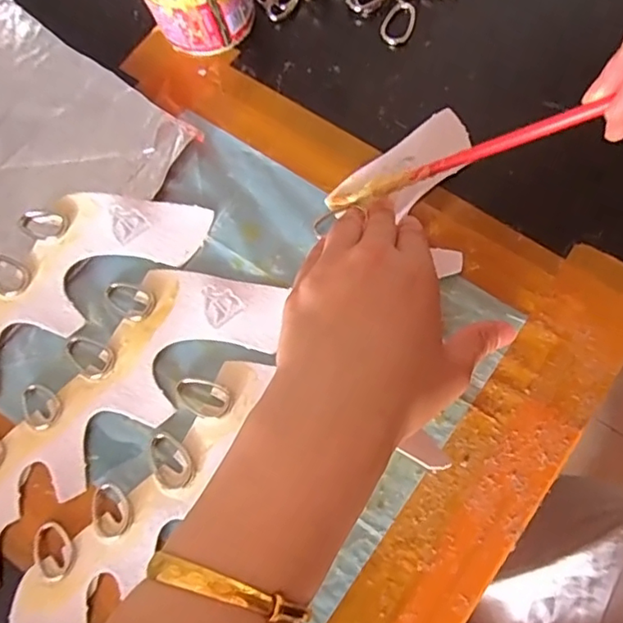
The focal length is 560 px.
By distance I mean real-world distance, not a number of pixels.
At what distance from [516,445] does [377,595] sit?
100 millimetres

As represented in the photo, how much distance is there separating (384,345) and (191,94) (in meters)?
0.249

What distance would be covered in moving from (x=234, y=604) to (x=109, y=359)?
193mm

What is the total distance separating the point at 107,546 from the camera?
28.9cm

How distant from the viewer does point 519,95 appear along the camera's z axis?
1.136 feet

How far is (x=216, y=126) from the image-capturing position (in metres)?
0.373

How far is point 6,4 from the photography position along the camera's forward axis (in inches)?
17.06

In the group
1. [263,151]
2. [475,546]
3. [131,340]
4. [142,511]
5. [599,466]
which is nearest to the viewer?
[475,546]

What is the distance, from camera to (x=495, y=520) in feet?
0.859

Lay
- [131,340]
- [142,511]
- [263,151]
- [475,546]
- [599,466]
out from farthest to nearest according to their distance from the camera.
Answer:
[599,466]
[263,151]
[131,340]
[142,511]
[475,546]

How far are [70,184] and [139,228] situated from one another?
6.2cm

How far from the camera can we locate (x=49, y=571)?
291mm

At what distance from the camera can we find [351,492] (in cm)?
18.1

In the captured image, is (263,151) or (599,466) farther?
(599,466)

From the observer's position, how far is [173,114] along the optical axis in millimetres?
380

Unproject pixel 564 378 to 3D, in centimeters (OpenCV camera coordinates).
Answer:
(13.5, 3.6, 28.0)

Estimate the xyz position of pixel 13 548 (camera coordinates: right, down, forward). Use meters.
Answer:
(-0.148, 0.121, 0.301)

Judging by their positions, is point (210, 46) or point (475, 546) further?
point (210, 46)

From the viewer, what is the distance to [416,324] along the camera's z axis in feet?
0.759

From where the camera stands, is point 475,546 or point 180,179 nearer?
point 475,546

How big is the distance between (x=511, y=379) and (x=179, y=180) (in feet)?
0.759

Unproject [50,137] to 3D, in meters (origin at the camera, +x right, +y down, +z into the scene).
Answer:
(-0.164, -0.111, 0.392)

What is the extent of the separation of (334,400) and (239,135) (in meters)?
0.227
